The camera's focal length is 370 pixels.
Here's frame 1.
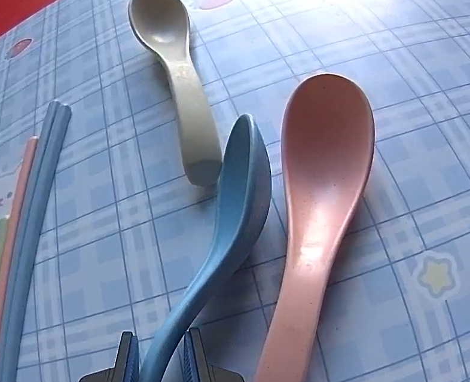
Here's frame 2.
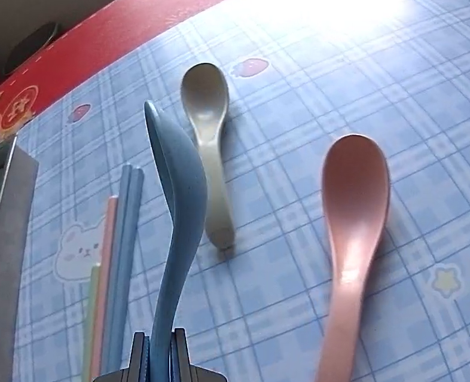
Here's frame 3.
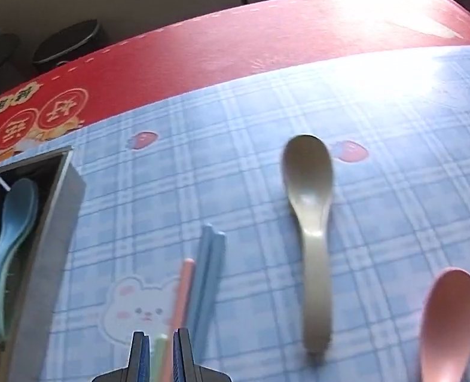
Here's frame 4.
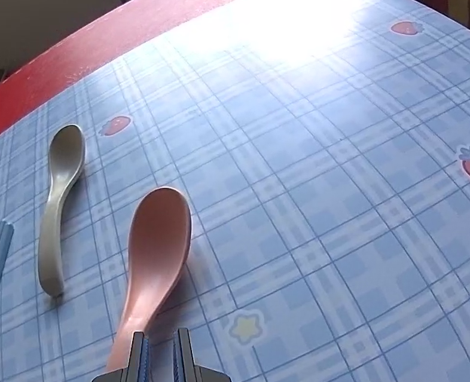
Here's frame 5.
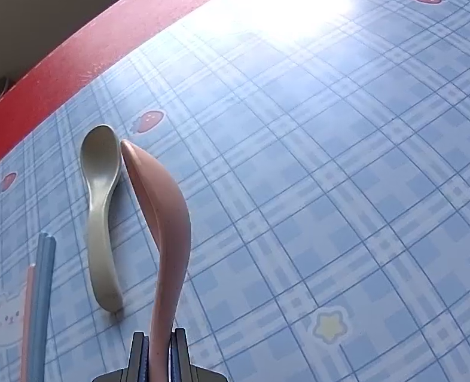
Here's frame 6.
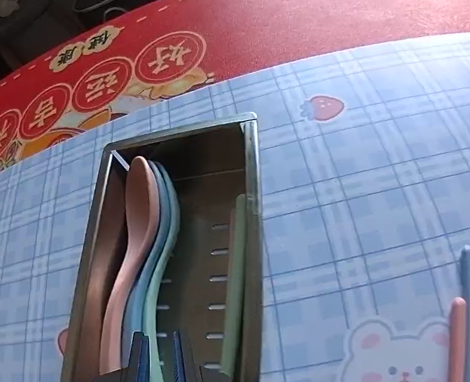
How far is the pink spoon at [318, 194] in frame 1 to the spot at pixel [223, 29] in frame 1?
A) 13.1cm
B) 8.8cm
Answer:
A
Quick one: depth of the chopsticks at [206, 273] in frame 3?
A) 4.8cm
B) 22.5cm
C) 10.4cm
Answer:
B
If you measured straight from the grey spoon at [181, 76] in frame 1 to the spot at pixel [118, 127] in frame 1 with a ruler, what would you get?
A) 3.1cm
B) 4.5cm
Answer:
B
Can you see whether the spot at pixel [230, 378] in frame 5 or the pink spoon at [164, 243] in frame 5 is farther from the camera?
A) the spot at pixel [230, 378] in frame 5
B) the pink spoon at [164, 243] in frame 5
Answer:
A
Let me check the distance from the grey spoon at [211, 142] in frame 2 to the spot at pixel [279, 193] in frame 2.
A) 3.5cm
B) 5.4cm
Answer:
B
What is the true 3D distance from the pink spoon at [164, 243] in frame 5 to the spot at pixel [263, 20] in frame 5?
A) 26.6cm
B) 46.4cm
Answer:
A
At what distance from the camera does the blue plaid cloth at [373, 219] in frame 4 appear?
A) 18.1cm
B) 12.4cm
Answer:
A
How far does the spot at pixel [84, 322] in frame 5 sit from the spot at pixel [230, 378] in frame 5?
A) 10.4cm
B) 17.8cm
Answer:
A
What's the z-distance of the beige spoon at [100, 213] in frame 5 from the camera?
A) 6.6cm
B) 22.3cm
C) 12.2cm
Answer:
B
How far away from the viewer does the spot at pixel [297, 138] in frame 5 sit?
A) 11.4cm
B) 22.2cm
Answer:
B
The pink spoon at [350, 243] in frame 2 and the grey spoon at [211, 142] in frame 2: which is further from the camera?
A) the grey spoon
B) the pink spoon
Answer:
A
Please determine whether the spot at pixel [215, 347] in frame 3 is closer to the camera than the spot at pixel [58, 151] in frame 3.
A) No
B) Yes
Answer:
B
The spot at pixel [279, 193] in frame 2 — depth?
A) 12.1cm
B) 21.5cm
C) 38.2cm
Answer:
B
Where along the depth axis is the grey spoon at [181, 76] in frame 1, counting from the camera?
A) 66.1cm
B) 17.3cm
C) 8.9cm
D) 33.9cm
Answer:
B
